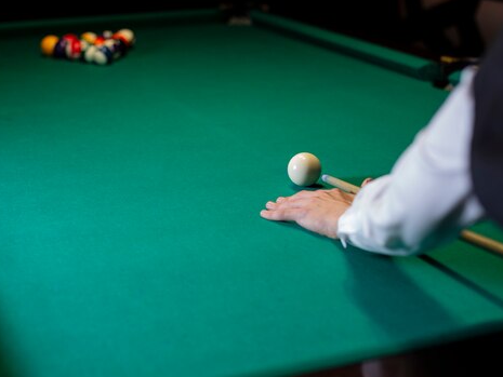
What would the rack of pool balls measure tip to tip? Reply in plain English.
0.28 metres.
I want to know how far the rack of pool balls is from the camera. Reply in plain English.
The depth is 3.73 metres.
